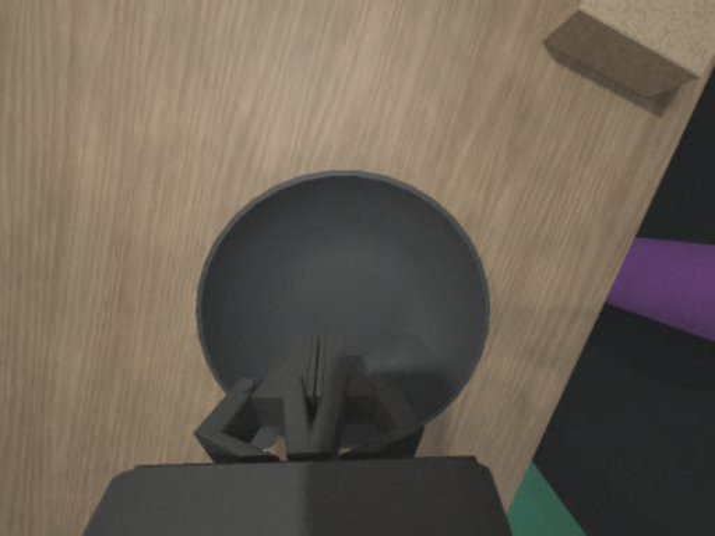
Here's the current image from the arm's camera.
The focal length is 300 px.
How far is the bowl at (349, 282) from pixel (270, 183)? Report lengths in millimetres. 82
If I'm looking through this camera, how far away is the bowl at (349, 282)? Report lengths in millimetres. 200
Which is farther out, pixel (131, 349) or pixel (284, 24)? pixel (131, 349)
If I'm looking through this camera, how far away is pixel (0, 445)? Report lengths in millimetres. 219
